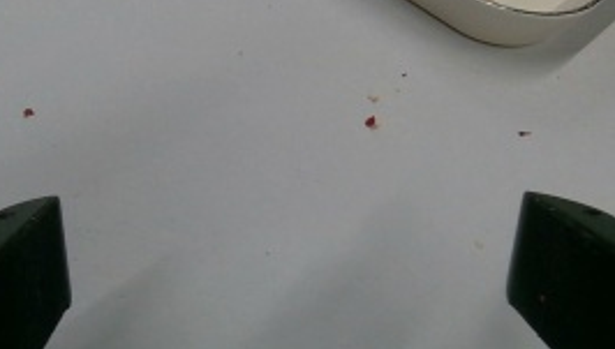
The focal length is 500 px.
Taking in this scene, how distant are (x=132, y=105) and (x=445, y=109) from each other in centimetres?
9.6

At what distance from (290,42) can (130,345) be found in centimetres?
11.0

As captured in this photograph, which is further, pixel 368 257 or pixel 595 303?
pixel 368 257

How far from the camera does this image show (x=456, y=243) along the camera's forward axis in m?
0.14

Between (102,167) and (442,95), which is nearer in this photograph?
(102,167)

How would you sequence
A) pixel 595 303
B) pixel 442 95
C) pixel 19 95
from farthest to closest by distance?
pixel 442 95, pixel 19 95, pixel 595 303

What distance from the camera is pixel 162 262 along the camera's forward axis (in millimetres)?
117

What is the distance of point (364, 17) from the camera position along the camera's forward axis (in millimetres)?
184

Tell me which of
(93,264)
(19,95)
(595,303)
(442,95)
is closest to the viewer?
(595,303)

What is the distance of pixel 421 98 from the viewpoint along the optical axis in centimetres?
16.4

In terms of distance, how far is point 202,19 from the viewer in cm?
17.0

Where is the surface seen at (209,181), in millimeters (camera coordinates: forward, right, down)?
(133, -27, 2)

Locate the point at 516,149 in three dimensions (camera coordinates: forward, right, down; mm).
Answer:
(158, 61, -7)

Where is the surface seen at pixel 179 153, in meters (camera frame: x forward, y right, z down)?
(0.136, -0.036, -0.006)

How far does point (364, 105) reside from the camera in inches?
6.24

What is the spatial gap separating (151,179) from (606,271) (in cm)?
10.0

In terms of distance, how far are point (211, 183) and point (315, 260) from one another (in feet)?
0.11

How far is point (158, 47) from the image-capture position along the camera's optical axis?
15.9 cm

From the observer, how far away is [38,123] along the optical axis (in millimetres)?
134

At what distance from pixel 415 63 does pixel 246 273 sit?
0.313ft

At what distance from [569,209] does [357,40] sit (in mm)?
106

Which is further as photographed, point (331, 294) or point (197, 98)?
point (197, 98)

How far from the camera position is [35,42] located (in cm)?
15.1
